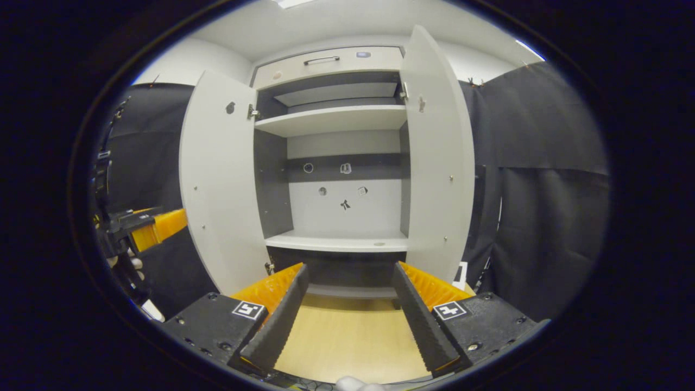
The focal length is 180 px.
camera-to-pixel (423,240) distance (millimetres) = 249
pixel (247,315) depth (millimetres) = 53
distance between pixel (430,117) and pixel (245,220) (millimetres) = 414
